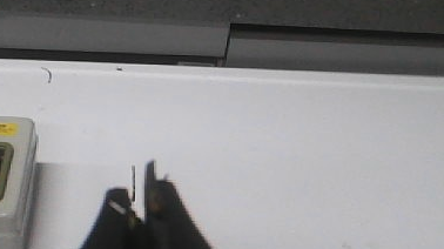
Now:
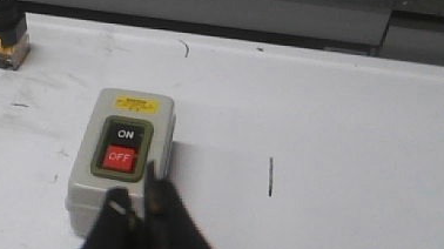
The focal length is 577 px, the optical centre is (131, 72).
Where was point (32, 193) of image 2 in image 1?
out of view
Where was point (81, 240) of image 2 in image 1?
out of view
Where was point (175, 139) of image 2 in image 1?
[39, 160]
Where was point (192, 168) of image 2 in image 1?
[58, 186]
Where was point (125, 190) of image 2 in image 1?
on the gripper
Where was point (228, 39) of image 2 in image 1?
[89, 63]
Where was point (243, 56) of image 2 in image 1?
[104, 78]
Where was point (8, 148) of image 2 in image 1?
out of view
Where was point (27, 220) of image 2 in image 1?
out of view
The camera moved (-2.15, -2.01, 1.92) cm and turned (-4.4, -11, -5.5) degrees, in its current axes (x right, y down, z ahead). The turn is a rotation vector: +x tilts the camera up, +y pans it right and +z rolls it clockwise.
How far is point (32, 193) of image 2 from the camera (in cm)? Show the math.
In image 1: out of view, so can't triangulate
Depth ~ 40.7 cm
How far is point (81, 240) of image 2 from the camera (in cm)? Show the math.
In image 1: out of view, so can't triangulate
Depth ~ 37.9 cm
